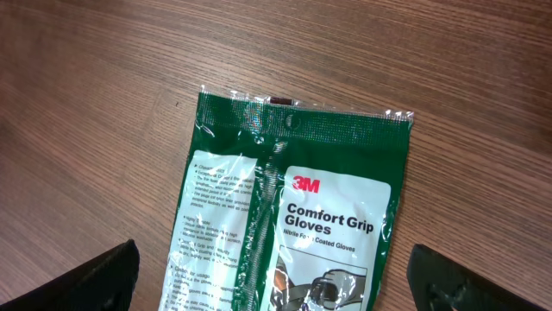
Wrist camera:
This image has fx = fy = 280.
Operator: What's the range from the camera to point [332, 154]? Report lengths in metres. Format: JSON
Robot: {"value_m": 0.168}
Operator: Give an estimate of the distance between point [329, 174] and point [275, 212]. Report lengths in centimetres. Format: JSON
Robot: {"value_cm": 3.8}
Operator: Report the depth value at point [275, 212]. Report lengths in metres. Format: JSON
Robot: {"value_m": 0.167}
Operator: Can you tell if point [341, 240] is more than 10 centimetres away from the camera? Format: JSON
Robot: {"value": true}
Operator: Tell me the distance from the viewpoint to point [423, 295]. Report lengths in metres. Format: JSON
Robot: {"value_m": 0.086}
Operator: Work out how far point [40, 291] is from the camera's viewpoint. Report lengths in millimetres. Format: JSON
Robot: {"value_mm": 62}
